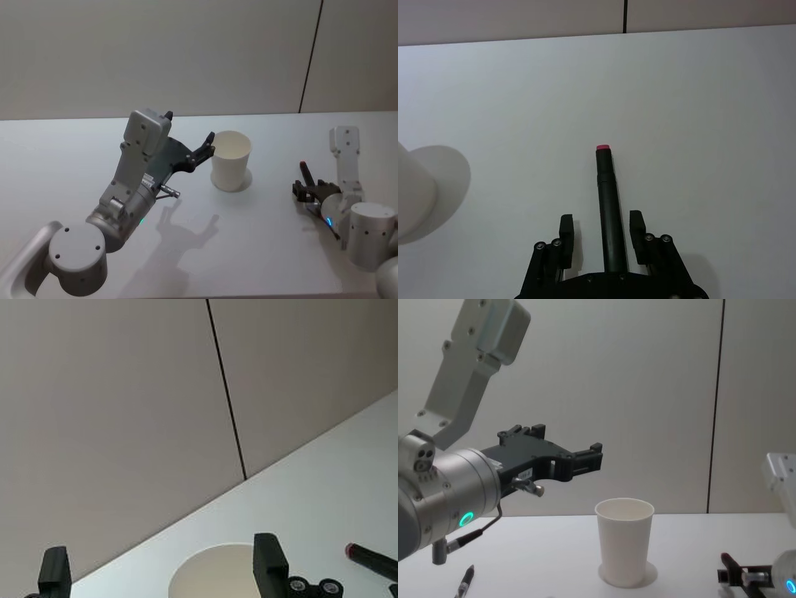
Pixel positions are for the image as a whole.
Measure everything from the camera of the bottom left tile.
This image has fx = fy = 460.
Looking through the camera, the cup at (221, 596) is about 35.6 cm away.
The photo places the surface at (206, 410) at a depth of 58.0 cm.
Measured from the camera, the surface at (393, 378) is 80.6 cm away.
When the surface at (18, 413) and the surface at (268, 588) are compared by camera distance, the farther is the surface at (18, 413).
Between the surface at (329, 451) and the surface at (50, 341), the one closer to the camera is the surface at (50, 341).
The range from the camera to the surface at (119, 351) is 48.6 cm.
